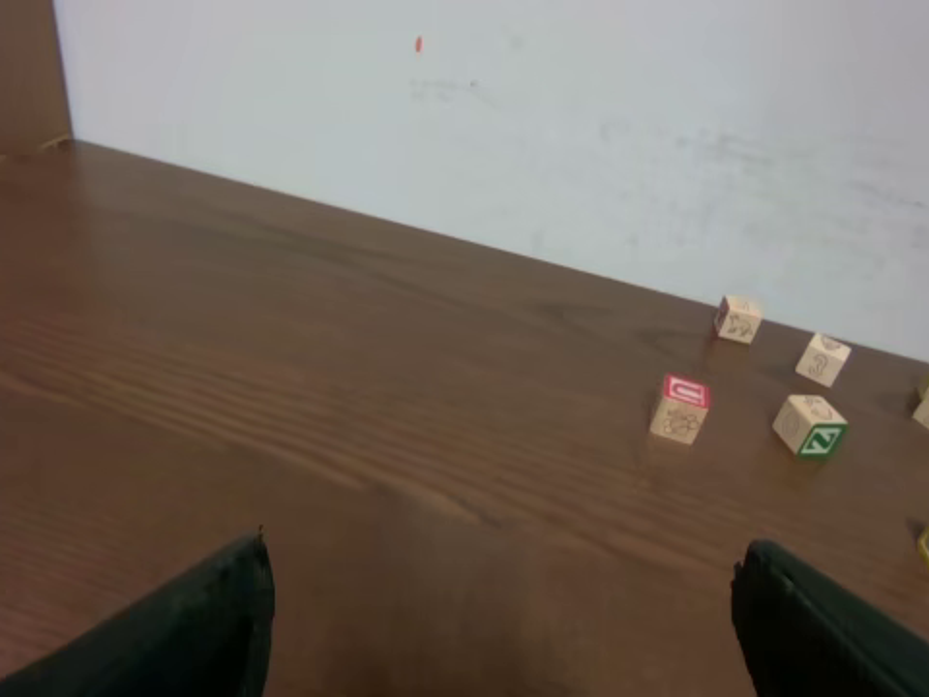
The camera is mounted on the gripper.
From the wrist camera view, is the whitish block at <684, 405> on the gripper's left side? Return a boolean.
false

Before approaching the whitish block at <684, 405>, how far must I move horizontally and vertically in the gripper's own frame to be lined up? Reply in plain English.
In the gripper's own frame, pointing the fingers straight at the whitish block at <684, 405> calls for a shift of 11.4 centimetres to the right and 13.9 centimetres down.

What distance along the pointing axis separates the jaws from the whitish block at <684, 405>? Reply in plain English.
Projected onto the approach axis, the distance from the fingertips to the whitish block at <684, 405> comes to 27.7 centimetres.

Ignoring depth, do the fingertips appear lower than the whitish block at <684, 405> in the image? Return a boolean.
True.

